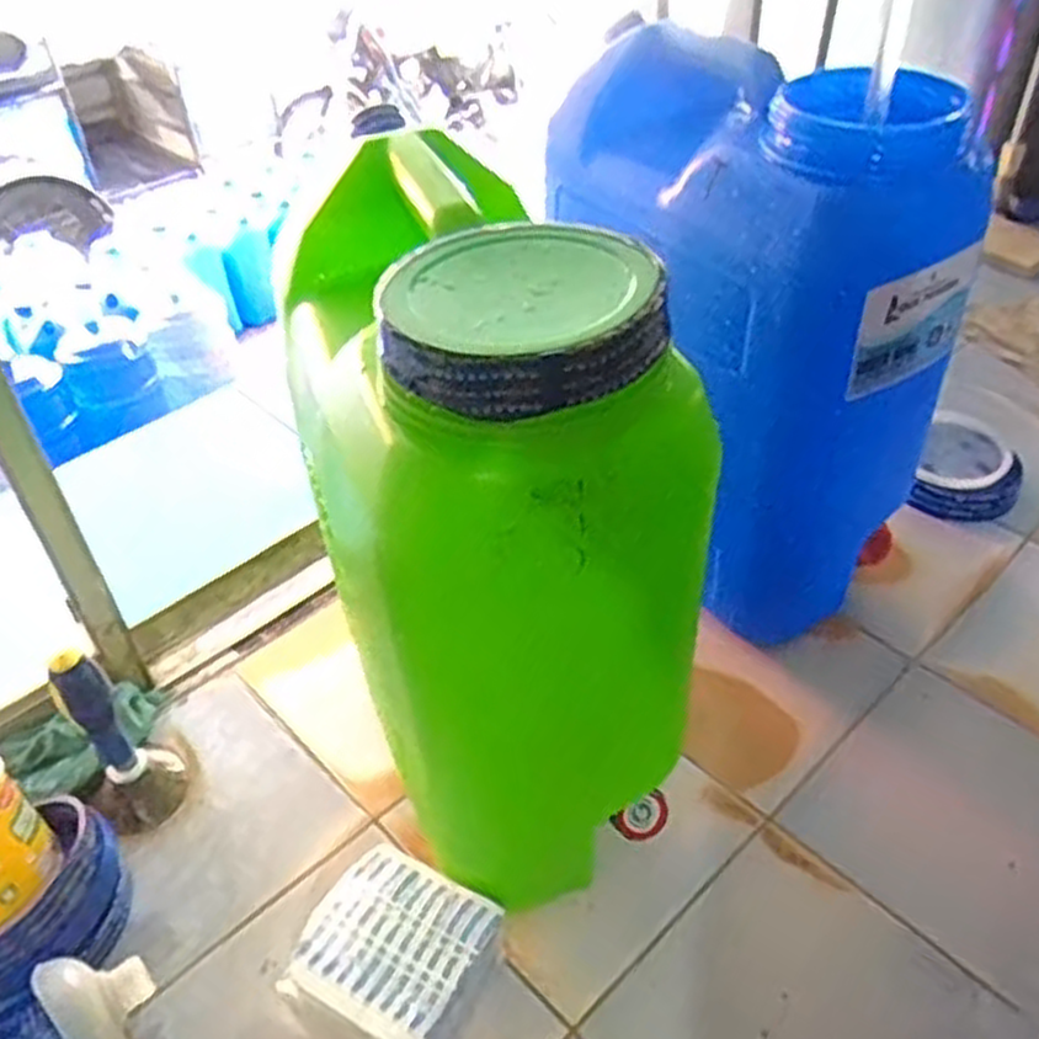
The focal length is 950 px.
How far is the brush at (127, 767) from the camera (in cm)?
66.6
